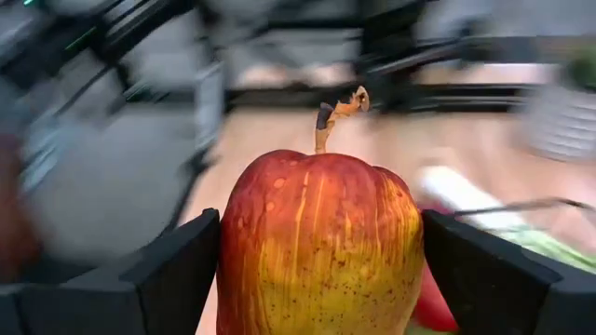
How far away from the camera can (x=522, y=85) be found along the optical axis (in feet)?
2.071

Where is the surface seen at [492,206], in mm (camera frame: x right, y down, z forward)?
(280, 53, 427)

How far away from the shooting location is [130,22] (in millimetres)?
663

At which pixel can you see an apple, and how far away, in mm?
(320,247), 82 mm

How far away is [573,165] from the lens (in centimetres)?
49.8

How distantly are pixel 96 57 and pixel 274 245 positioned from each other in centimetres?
71.0

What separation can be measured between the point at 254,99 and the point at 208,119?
122 millimetres

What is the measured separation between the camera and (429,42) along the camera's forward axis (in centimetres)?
39.4

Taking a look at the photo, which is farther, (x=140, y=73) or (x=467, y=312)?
(x=140, y=73)

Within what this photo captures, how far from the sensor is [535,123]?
50.6 cm

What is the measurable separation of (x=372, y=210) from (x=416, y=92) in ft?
2.007

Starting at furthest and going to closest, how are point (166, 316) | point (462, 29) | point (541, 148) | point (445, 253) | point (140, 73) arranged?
point (140, 73), point (541, 148), point (462, 29), point (445, 253), point (166, 316)

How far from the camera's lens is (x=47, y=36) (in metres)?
0.519

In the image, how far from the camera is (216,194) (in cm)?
52.6

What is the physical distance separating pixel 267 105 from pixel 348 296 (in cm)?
62.5

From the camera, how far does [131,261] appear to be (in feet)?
0.218

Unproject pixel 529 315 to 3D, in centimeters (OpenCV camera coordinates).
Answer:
(4.9, 3.1, 6.2)

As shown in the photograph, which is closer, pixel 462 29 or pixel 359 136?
pixel 462 29
